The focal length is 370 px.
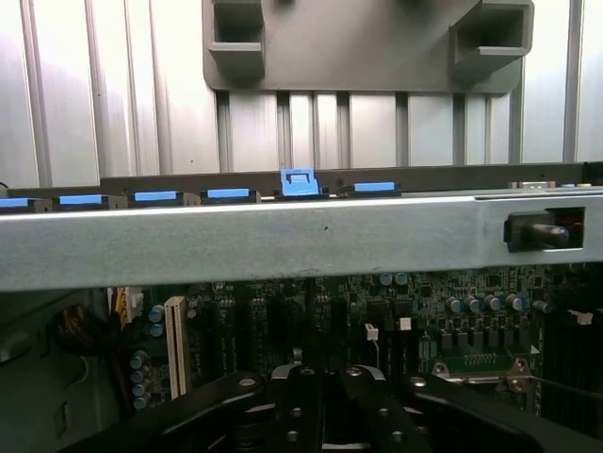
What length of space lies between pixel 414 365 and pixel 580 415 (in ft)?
0.410

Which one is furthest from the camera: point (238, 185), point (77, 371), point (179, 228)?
point (238, 185)

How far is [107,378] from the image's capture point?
224mm

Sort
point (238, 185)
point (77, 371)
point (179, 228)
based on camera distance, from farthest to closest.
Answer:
point (238, 185), point (77, 371), point (179, 228)

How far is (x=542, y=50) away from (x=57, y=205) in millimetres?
299

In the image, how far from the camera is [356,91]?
0.804ft

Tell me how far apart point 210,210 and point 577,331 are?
271 millimetres

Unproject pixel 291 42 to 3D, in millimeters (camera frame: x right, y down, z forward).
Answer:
(-6, -121, 238)

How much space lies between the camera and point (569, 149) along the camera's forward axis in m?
0.257

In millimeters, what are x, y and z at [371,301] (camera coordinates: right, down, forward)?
(46, 46, 241)

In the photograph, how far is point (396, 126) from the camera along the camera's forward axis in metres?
0.251

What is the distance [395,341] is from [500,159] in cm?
14.5

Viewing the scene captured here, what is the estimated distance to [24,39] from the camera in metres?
0.231

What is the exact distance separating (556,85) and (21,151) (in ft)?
1.183

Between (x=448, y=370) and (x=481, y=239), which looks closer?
(x=481, y=239)

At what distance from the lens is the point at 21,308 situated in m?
0.155

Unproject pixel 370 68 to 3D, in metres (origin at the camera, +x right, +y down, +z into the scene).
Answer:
(0.046, -0.107, 0.242)

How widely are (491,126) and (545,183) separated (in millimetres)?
53

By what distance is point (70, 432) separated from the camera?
0.609ft

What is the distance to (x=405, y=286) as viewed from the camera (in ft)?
0.789

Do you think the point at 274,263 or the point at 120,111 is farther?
the point at 120,111

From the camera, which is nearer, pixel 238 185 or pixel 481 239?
pixel 481 239

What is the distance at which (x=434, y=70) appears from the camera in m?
0.244
